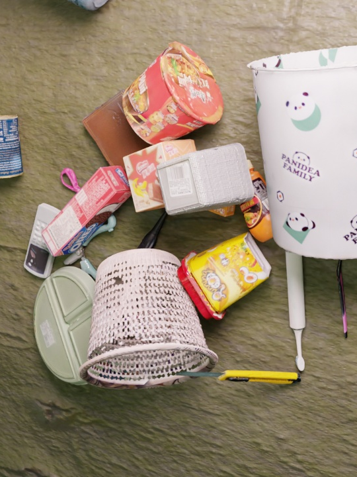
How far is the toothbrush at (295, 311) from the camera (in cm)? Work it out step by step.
Edge pixels: (294, 253), (299, 371)
Actual size parallel to the image plane ≈ 19.7 cm
Size in pixels = √((299 - 294)² + (371 - 253)²) = 118 px
Focal length ≈ 610 px
Depth = focal length × actual size / size in pixels = 610 × 19.7 / 118 = 101.8 cm
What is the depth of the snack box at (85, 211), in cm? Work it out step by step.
Edge pixels: (124, 172), (48, 249)
Actual size parallel to the image plane ≈ 19.3 cm
Size in pixels = √((124 - 48)² + (249 - 172)²) = 108 px
Depth = focal length × actual size / size in pixels = 610 × 19.3 / 108 = 109.0 cm
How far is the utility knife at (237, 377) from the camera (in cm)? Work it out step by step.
Edge pixels: (176, 373), (300, 379)
Actual size parallel to the image plane ≈ 21.1 cm
Size in pixels = √((300 - 176)² + (379 - 373)²) = 124 px
Depth = focal length × actual size / size in pixels = 610 × 21.1 / 124 = 103.8 cm
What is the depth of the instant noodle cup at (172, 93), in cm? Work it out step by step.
Edge pixels: (209, 67), (140, 138)
Actual size parallel to the image plane ≈ 15.4 cm
Size in pixels = √((209 - 140)² + (138 - 67)²) = 99 px
Depth = focal length × actual size / size in pixels = 610 × 15.4 / 99 = 94.9 cm
